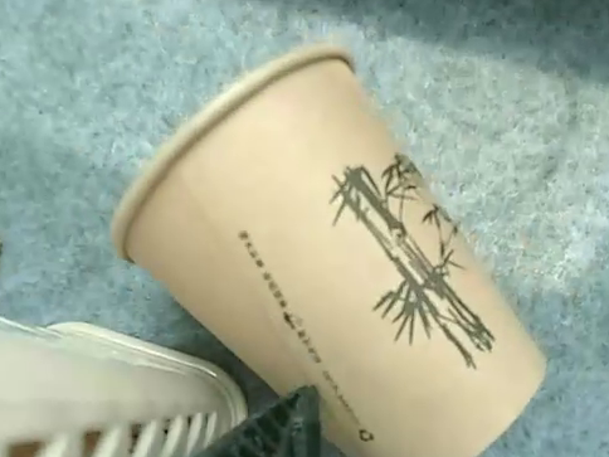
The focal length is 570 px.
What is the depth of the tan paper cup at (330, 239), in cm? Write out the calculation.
Physical span ≈ 8.6 cm
Edge pixels: (193, 118), (522, 409)
Span in pixels = √((522 − 193)² + (409 − 118)²) = 439 px
Depth = focal length × physical span / span in pixels = 570 × 8.6 / 439 = 11.2 cm
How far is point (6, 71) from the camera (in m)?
0.186
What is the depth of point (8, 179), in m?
0.180
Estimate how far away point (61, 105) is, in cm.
18.4
